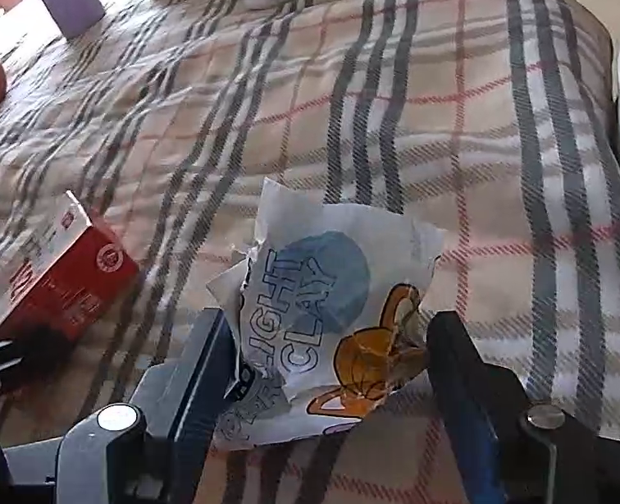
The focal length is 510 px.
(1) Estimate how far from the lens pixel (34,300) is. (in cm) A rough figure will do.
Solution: 18 cm, roughly.
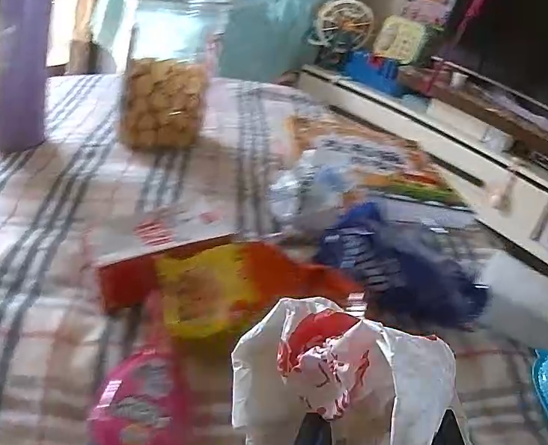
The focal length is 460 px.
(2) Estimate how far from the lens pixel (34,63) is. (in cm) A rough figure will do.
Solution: 39 cm, roughly.
